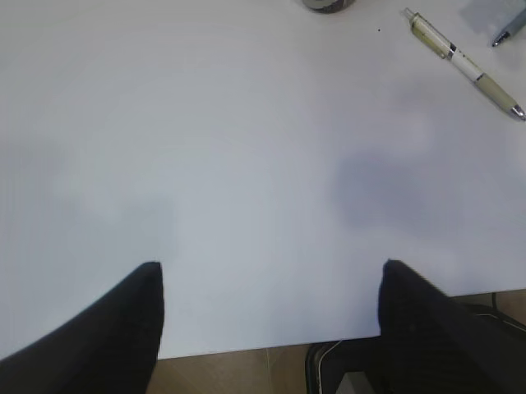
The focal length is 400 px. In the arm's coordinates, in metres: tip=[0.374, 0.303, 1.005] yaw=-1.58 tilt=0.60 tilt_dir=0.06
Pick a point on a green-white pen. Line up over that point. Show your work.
Green-white pen: at (422, 29)
Going straight down, the gripper lands at: (278, 281)
Offset right in the picture ~ 0.134 m
Offset up in the picture ~ 0.232 m
Picture right, in the arm's axes = (cos(yaw), sin(yaw)) = (cos(-1.58), sin(-1.58)) = (-0.009, -1.000)
Picture up, in the arm's axes = (-sin(yaw), cos(yaw)) = (1.000, -0.009)
Move = offset right * picture right + offset up * picture up = 0.134 * (-0.009, -1.000) + 0.232 * (1.000, -0.009) = (0.231, -0.136) m
Goal = tip + move = (0.374, 0.303) + (0.231, -0.136) = (0.605, 0.167) m
Length of the move = sqrt(0.231**2 + (-0.136)**2) = 0.268 m
Lined up to begin with (within 0.02 m)? 0.268 >= 0.02, so no
